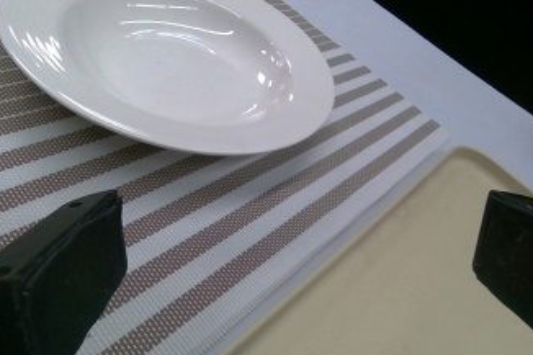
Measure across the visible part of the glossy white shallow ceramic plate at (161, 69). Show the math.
Physical size ≈ 19.1 cm
Edges: (30, 77), (331, 77)
Size in the image = 331 - 30 = 301 px
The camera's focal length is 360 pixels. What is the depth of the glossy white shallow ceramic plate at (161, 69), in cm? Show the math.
Depth = focal length * physical size / size in the image = 360 * 19.1 / 301 = 22.8 cm
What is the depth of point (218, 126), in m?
0.202
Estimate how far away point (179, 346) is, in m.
0.150
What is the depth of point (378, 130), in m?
0.311
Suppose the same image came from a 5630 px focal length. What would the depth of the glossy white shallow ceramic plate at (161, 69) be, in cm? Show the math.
Depth = focal length * physical size / size in the image = 5630 * 19.1 / 301 = 357.3 cm
